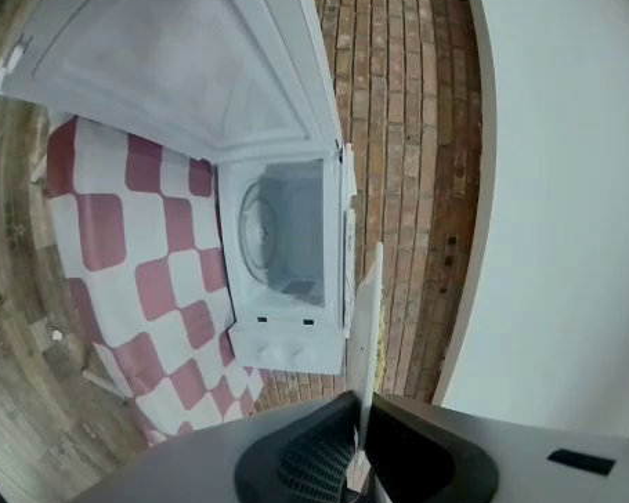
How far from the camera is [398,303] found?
0.72m

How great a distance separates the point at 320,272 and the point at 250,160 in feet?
1.22

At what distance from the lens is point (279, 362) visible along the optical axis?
1.287ft

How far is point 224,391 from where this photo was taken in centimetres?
38.0

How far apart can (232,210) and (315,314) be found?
25.9 cm

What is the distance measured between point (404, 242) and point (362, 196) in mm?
213

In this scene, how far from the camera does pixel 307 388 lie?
34.35 inches

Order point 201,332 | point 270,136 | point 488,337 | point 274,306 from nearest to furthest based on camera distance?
point 270,136
point 201,332
point 274,306
point 488,337

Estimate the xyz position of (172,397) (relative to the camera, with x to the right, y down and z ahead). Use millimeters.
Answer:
(-236, 213, 257)

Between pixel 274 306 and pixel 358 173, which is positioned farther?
pixel 358 173

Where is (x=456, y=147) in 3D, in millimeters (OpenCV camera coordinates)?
(469, -385, 598)

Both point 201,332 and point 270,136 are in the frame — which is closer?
point 270,136

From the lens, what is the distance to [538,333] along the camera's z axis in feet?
1.55

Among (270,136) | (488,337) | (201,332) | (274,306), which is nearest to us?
(270,136)

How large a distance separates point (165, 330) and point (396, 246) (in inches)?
26.50

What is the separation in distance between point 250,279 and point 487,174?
740 millimetres

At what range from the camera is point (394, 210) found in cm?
67.9

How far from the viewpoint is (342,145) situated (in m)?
0.35

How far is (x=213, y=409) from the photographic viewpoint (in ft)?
1.09

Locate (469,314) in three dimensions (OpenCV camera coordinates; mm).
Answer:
(512, 198, 551)

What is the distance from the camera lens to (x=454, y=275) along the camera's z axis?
0.66 metres

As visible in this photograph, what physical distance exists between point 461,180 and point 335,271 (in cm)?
59.5
